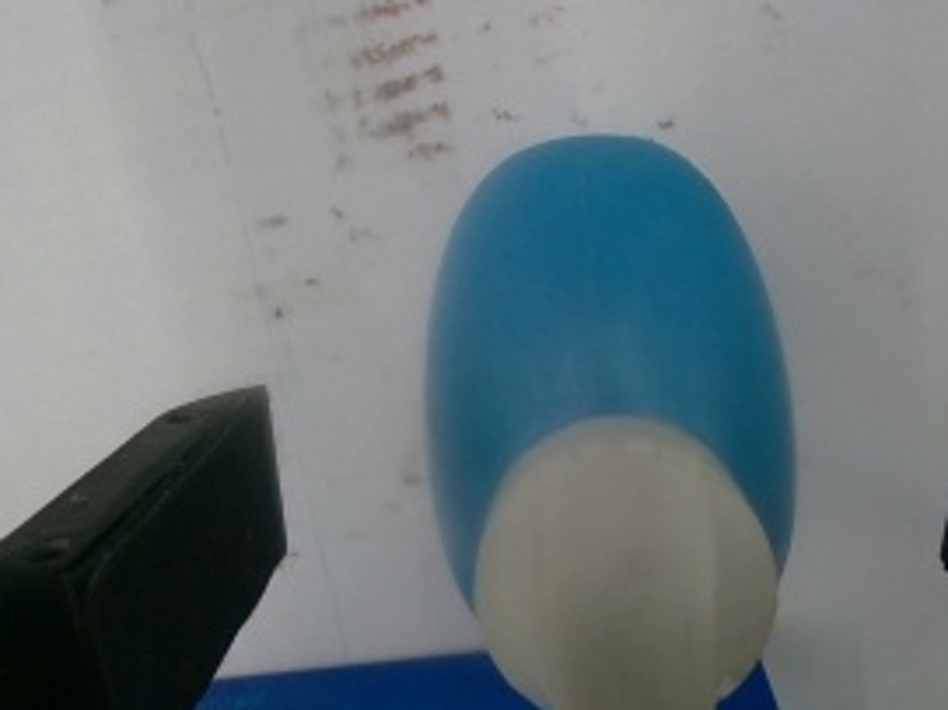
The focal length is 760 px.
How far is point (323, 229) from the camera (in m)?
0.26
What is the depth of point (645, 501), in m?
0.08
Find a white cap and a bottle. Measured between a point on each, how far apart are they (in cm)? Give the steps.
White cap: pixel (624, 578), depth ≈ 7.5 cm
Bottle: pixel (610, 417), depth ≈ 8.7 cm
Difference in the image plane ≈ 1.5 cm
Depth difference = 8.7 - 7.5 = 1.2 cm
Total distance = √(difference in the image plane² + depth difference²) = √(1.5² + 1.2²) = 1.9 cm
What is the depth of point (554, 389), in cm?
9.1
